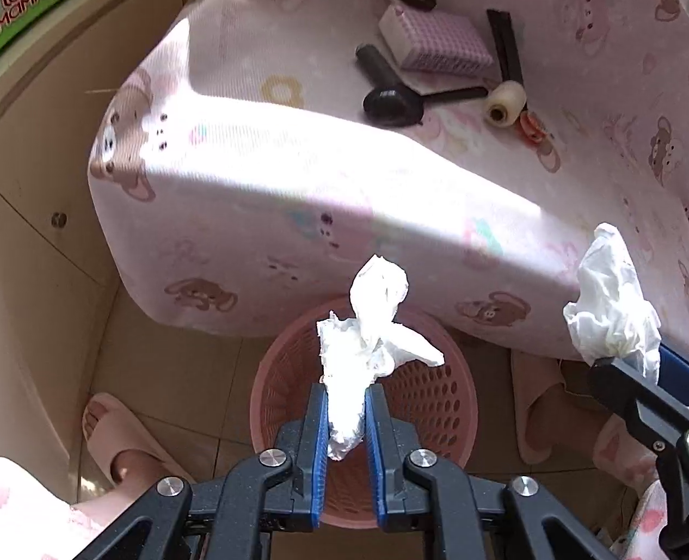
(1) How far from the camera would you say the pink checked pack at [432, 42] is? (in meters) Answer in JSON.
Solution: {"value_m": 0.180}
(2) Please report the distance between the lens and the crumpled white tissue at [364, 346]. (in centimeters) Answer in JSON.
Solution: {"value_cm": 12.5}
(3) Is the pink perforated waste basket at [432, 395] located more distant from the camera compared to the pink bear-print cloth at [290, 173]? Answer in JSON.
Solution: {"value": true}
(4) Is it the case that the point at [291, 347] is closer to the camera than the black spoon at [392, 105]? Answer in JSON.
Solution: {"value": false}
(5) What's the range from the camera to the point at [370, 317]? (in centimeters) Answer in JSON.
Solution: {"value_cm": 12.8}
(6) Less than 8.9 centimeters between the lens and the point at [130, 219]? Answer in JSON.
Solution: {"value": false}
